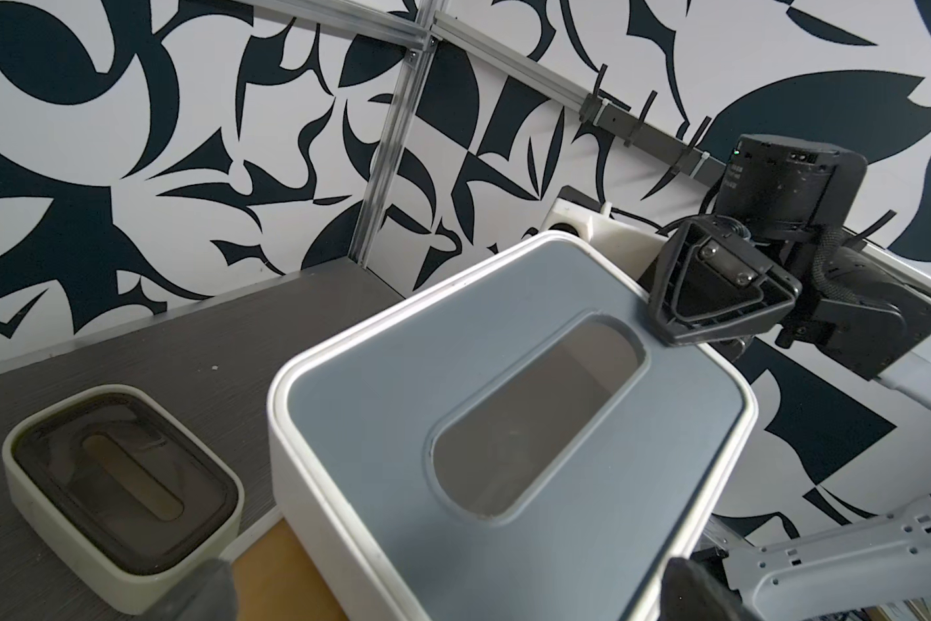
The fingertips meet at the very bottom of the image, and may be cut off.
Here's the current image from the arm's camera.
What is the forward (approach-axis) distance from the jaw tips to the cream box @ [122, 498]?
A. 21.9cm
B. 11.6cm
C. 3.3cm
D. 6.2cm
A.
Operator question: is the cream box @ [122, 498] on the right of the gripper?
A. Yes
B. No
B.
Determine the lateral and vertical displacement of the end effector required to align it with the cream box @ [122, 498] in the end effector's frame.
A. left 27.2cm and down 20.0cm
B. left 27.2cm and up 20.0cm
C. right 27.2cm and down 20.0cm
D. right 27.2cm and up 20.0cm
A.
